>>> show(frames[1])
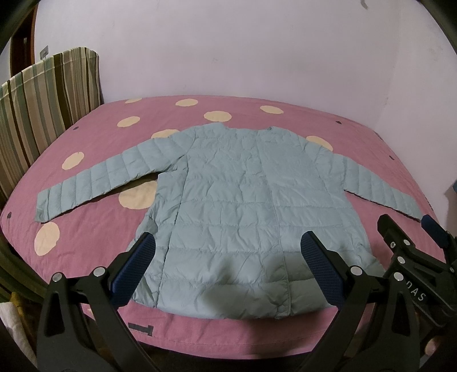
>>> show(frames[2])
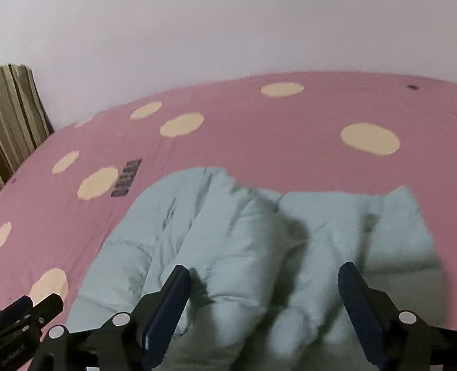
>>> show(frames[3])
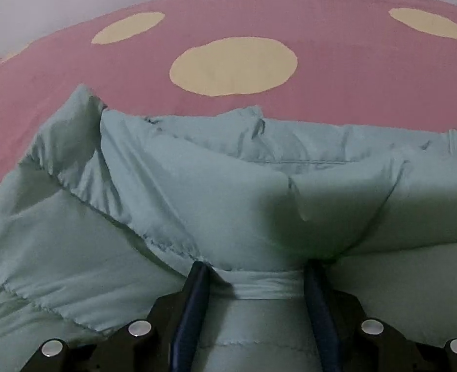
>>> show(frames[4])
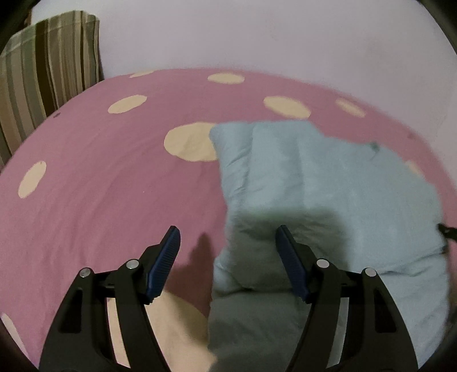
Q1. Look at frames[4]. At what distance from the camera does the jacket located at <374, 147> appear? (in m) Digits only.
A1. 0.268

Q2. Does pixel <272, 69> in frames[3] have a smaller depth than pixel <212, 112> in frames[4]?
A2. Yes

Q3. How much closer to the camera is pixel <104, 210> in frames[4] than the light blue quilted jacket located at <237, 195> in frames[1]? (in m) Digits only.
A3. 0.172

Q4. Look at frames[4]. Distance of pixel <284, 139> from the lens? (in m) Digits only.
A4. 0.206

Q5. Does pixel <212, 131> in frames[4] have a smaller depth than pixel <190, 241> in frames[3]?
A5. No

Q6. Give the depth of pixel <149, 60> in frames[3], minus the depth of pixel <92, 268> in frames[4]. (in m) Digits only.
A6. 0.150

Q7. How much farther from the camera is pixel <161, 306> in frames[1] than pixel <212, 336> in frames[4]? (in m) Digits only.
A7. 0.091

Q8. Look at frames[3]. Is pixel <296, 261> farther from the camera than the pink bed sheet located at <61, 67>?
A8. No

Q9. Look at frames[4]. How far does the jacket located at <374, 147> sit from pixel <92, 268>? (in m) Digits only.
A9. 0.486

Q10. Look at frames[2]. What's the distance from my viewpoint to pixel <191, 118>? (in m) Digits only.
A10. 0.586

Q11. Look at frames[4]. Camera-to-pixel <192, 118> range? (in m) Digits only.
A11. 0.296

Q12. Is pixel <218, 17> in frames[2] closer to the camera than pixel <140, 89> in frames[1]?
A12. Yes

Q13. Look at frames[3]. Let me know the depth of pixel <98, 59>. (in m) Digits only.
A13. 0.311

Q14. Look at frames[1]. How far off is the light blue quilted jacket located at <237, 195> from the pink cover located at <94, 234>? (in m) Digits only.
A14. 0.299

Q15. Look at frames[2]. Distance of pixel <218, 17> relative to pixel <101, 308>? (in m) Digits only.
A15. 0.792

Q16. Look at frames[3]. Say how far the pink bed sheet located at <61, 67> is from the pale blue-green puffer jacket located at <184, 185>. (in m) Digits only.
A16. 0.336

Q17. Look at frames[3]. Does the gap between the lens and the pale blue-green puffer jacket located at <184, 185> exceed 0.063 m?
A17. Yes

